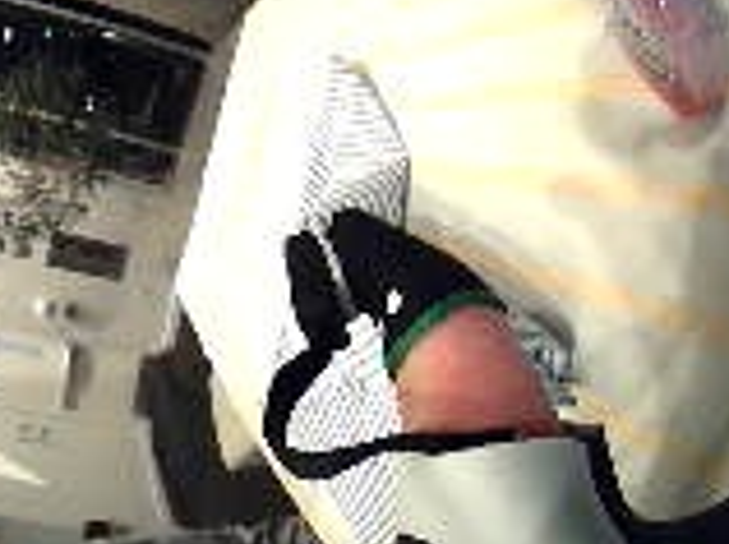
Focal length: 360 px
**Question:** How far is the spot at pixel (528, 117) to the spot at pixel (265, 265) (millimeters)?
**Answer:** about 423 millimeters

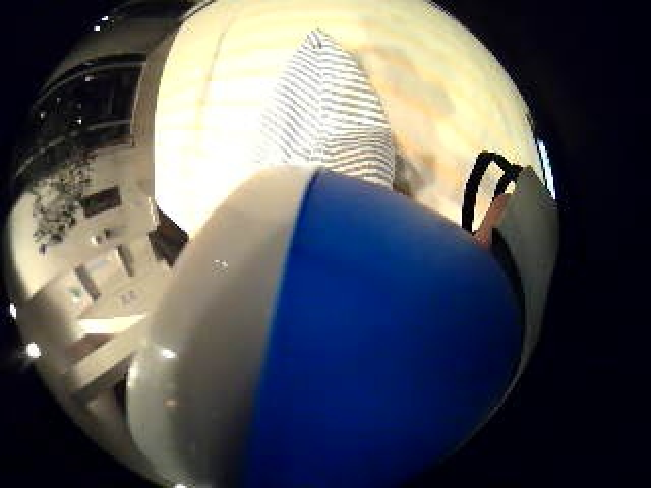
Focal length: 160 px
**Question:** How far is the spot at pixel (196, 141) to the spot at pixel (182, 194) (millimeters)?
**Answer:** about 194 millimeters

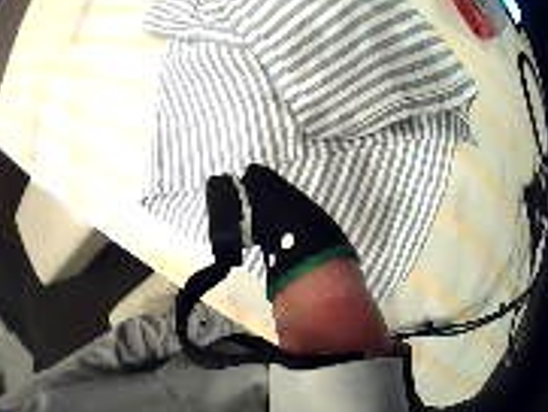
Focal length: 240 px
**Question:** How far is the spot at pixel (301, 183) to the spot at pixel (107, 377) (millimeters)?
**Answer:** about 452 millimeters

